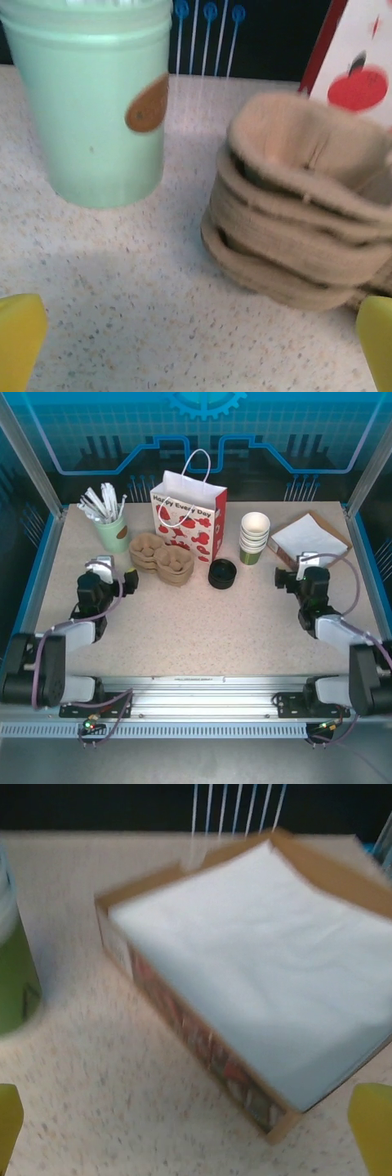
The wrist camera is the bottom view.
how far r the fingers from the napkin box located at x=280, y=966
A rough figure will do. 8 in.
